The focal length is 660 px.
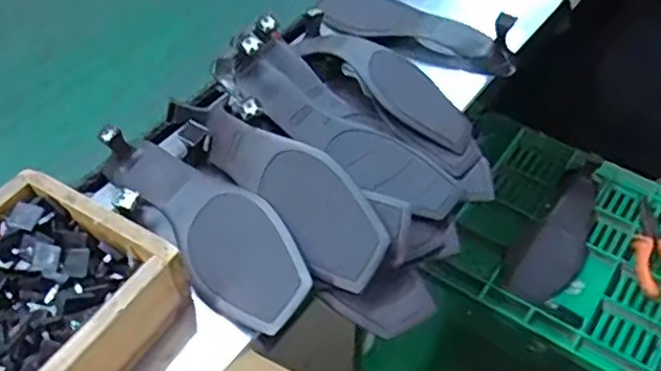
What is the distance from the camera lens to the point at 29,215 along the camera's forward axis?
1.545ft

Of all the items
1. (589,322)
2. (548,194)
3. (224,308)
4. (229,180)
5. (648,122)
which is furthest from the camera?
(648,122)

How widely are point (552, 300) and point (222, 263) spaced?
42.8cm

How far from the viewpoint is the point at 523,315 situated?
0.72 m

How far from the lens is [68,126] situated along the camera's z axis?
25.92 inches

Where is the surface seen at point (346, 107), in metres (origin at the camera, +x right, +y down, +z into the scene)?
(0.014, -0.068, 0.574)

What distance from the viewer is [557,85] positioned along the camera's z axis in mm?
1044

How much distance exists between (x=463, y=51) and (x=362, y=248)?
0.28 metres

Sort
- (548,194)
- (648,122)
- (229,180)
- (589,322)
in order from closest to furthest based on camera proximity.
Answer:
1. (229,180)
2. (589,322)
3. (548,194)
4. (648,122)

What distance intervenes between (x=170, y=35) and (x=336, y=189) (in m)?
0.37

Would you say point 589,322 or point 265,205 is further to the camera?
point 589,322

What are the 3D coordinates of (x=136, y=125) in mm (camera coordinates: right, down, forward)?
(-191, -59, 646)

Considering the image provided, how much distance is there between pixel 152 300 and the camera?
0.45 metres

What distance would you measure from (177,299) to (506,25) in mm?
399

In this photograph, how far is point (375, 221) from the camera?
1.593 ft

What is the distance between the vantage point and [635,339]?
0.72 meters

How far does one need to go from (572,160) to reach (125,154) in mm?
597

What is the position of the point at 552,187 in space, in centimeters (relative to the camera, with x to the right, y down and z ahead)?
(30.7, 0.2, 90.8)

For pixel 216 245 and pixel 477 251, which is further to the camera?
pixel 477 251

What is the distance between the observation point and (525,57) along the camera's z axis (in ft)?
3.35

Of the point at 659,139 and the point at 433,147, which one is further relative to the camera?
the point at 659,139

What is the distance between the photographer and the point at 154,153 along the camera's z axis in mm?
562

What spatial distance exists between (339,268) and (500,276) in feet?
1.12
